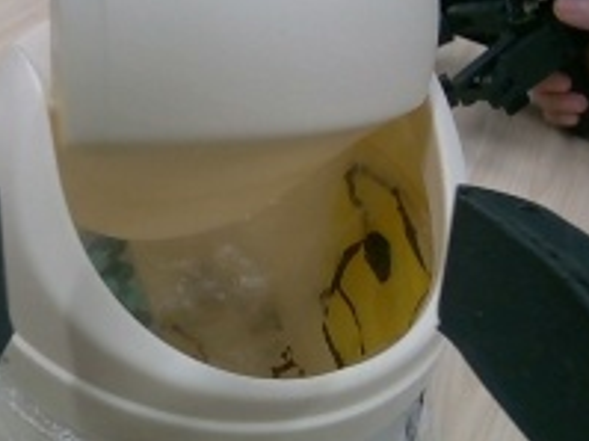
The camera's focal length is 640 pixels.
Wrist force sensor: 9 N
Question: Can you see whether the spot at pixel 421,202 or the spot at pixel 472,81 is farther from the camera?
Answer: The spot at pixel 472,81 is further.

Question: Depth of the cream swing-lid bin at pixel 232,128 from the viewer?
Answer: Close to 5.1 inches.

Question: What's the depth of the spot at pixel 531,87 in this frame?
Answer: Approximately 17.3 inches.

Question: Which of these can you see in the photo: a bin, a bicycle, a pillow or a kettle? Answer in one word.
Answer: Bin

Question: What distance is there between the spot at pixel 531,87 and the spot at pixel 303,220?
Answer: It comes to 10.5 inches.

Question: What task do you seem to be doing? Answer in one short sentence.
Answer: I seem to be putting something into a bin or taking something out of it.

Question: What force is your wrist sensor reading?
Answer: 9 N

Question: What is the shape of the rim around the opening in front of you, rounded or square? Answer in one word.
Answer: Rounded

